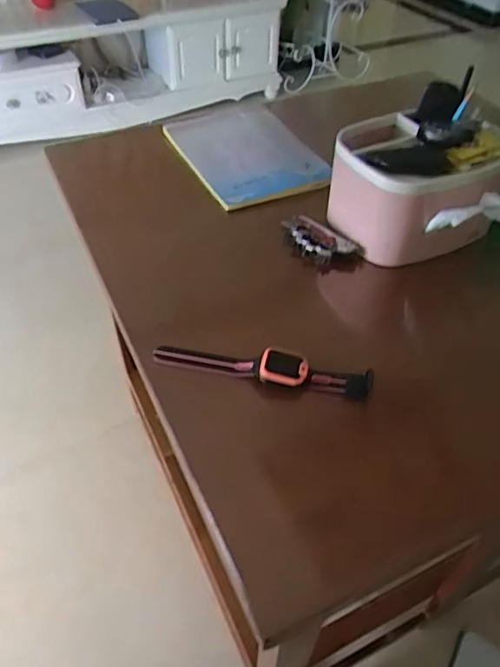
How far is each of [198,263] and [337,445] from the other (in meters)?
0.378

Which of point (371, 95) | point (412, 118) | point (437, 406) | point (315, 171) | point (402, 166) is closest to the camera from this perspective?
point (437, 406)

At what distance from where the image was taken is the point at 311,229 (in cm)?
69.1

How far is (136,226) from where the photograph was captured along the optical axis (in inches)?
34.52

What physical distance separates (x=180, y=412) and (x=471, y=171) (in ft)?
1.402

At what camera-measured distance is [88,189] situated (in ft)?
2.919

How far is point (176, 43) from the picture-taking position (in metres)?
2.246

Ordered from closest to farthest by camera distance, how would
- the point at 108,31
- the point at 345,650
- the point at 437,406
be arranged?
the point at 437,406, the point at 345,650, the point at 108,31

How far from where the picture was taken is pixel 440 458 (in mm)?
551

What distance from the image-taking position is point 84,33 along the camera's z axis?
2057 millimetres

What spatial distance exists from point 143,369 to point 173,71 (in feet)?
7.385

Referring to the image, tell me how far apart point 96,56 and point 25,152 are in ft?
1.654

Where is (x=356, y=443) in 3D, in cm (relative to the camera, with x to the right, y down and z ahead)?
(11.0, 11.4, 55.1)

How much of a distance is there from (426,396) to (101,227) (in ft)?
2.000

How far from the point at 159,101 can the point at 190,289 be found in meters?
1.745

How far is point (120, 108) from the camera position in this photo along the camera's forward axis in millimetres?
2231

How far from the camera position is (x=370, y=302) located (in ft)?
2.398

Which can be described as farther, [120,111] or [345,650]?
[120,111]

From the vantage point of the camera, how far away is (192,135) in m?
0.872

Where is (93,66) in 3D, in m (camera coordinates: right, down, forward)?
(-0.642, -1.095, 2.181)

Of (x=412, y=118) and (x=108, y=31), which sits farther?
(x=108, y=31)

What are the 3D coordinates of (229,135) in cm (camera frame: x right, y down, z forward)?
(-3.3, -32.0, 85.7)

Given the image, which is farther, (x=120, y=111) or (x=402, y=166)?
(x=120, y=111)
